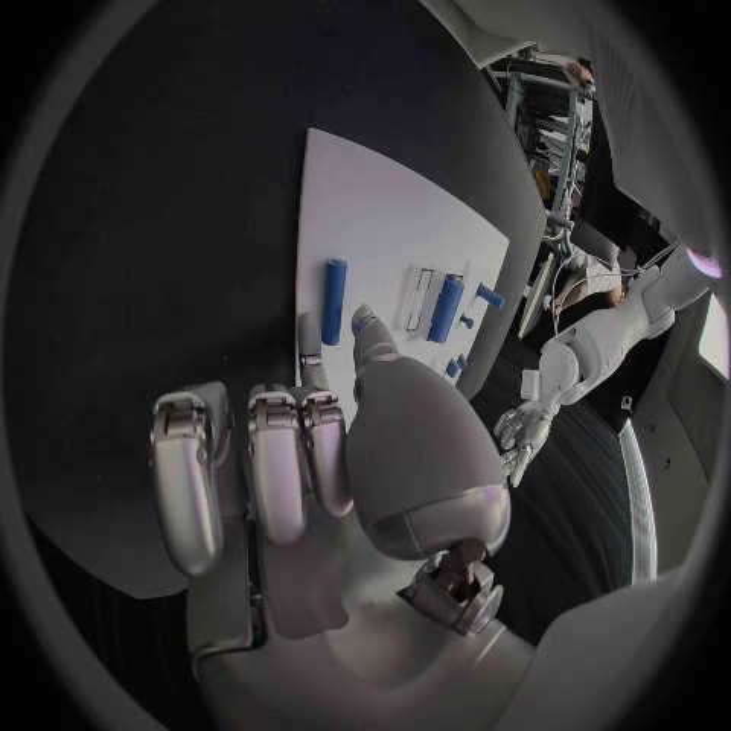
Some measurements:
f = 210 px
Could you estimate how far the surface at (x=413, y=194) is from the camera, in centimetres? 14.7 centimetres
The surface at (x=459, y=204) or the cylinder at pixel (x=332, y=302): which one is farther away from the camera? the surface at (x=459, y=204)
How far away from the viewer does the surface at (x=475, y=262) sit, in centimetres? 25.4 centimetres
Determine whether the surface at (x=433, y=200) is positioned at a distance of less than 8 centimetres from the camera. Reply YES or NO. NO
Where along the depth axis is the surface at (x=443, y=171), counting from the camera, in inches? 6.1 inches
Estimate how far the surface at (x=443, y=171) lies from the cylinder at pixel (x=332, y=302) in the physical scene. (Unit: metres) 0.154 metres
